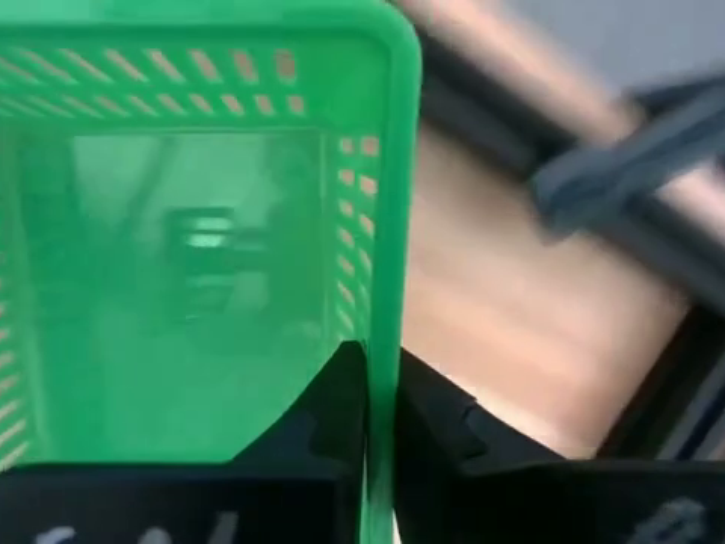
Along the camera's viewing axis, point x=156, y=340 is 15.7 centimeters out.
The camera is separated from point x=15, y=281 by 14.7 centimeters.
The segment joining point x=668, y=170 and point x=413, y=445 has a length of 11.0 centimeters.
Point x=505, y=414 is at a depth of 18.1 centimeters.
